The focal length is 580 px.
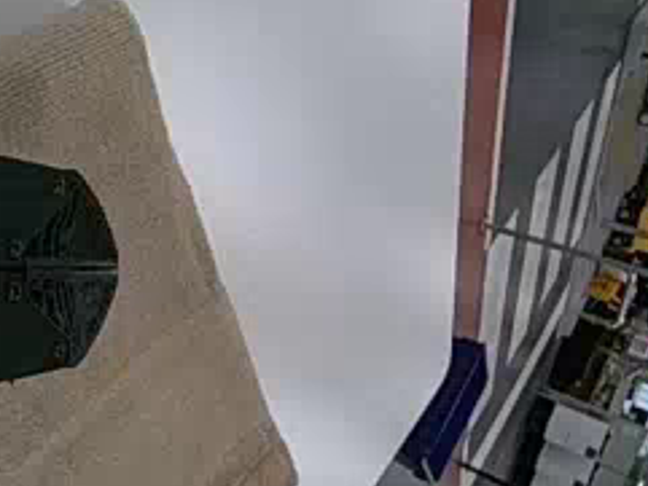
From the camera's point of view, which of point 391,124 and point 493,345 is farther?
point 493,345

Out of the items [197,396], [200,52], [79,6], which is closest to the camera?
[79,6]

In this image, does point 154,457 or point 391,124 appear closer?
point 154,457

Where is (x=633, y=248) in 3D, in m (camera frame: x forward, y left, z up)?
(8.290, -4.368, -0.082)

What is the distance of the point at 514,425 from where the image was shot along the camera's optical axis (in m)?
7.044

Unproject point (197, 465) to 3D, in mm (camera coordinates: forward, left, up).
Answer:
(397, 88, -156)

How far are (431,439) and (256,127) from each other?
201.0cm

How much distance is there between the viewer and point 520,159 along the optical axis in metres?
3.913

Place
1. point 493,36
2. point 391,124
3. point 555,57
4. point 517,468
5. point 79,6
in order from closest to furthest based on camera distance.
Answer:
point 79,6, point 391,124, point 493,36, point 555,57, point 517,468

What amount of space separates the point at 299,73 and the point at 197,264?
0.143 meters

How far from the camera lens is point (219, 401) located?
39.4 cm

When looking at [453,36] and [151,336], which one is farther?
[453,36]

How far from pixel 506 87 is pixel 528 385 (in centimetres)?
460.3

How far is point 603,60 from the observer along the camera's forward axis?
5065 millimetres

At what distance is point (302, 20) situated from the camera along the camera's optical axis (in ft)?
1.220

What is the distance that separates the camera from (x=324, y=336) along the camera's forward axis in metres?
0.524

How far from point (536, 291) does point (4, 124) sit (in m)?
5.857

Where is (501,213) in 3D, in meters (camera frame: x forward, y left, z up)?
(3.929, -1.183, 0.194)

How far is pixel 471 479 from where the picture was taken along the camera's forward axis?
5.873 meters

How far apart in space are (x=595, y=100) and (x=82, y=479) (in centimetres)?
575.7

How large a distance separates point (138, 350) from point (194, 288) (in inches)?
1.91

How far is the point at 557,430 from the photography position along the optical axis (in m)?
7.722

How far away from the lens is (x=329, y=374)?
1.828ft
